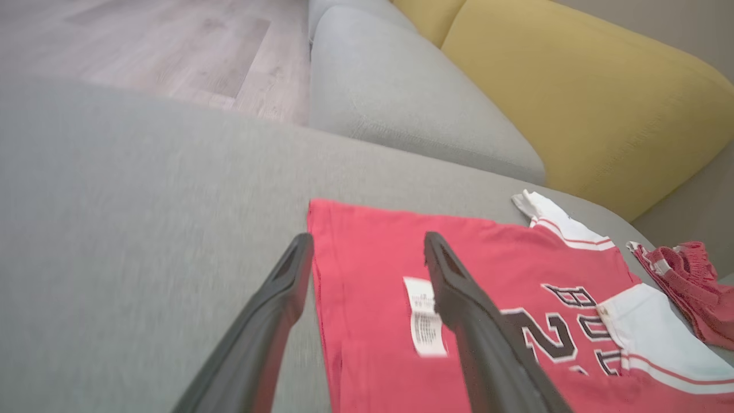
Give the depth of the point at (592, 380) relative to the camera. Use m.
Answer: 0.214m.
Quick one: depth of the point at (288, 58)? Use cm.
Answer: 148.4cm.
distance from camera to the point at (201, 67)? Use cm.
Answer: 110.9cm.
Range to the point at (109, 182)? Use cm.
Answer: 19.9cm.
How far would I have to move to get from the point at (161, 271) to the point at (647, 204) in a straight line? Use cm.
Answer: 104.8cm.
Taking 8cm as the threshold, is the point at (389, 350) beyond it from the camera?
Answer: Yep.
